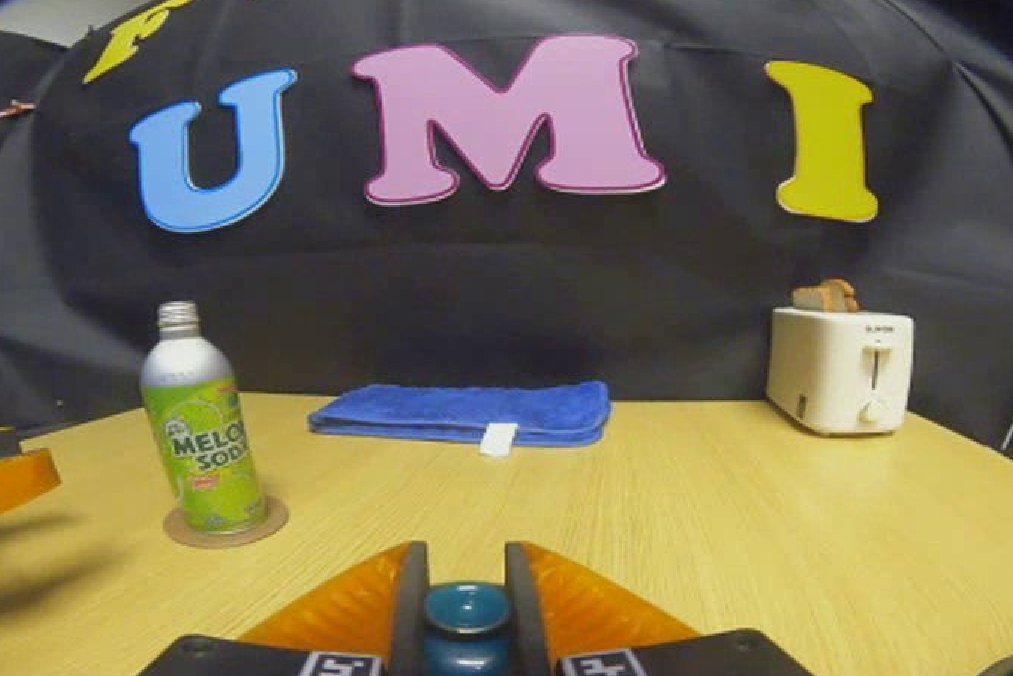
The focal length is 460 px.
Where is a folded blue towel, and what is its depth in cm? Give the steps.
Location: (462, 412)
Edge pixels: (307, 423), (609, 417)
Size in pixels = √((609 − 307)² + (423 − 417)²) = 302 px
Real size ≈ 35.3 cm
Distance from the camera = focal length × real size ÷ size in pixels = 460 × 35.3 ÷ 302 = 53.8 cm
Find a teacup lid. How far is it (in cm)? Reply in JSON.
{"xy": [468, 645], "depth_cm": 9.7}
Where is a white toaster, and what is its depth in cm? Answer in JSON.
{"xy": [839, 346], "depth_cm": 33.0}
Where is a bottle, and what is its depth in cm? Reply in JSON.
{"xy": [203, 436], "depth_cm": 24.9}
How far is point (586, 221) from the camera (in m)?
0.496
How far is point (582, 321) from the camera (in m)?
0.558
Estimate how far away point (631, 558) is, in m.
0.239
